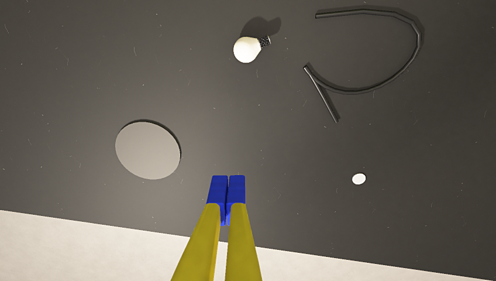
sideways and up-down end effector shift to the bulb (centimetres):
1.4 to the right, then 5.5 up
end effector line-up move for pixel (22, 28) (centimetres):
28.1 to the left, then 7.6 up
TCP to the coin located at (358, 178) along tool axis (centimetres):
23.7
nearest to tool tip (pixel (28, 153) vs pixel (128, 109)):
pixel (128, 109)
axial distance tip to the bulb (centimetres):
21.1
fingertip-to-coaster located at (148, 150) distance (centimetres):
29.9
